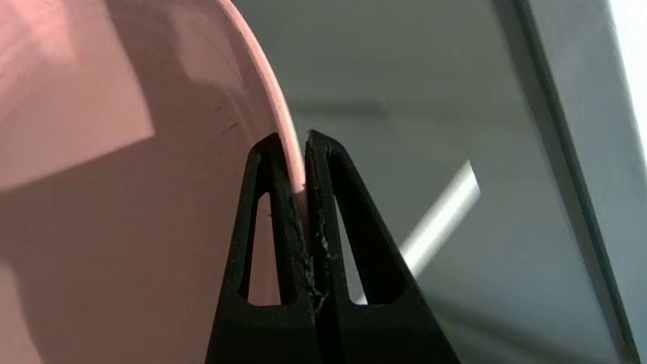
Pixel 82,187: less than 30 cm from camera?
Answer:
Yes.
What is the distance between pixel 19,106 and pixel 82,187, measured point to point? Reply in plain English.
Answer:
roughly 4 cm
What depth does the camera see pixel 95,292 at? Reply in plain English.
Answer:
Its depth is about 17 cm.
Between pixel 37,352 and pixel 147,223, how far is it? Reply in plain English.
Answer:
Roughly 7 cm in a straight line.
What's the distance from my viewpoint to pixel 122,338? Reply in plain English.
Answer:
Estimated at 17 cm.
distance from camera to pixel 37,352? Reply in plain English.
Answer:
I'd estimate 18 cm.
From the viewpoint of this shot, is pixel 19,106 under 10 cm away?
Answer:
No.
